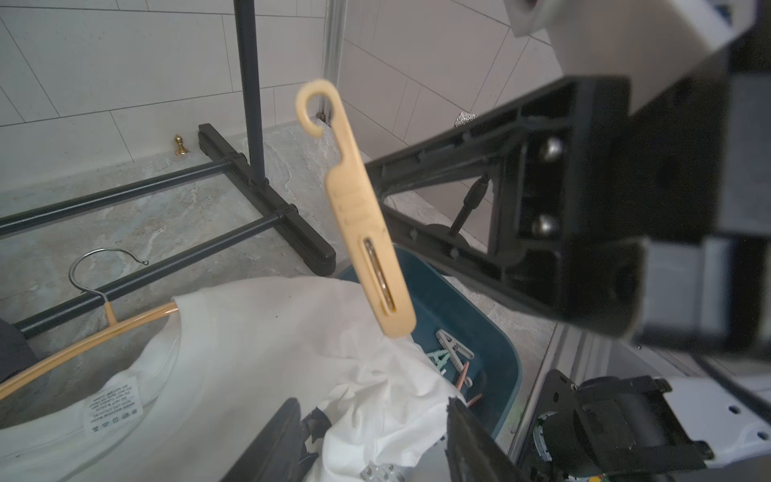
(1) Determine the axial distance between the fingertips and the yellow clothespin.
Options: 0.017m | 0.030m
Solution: 0.017m
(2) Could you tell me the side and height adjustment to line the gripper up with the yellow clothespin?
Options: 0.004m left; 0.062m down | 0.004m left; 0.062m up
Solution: 0.004m left; 0.062m up
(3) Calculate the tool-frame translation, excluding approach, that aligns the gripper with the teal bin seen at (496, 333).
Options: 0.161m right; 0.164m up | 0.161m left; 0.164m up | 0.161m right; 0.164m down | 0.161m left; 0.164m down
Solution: 0.161m right; 0.164m down
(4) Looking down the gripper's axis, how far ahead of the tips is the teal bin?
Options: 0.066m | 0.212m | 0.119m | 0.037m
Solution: 0.212m
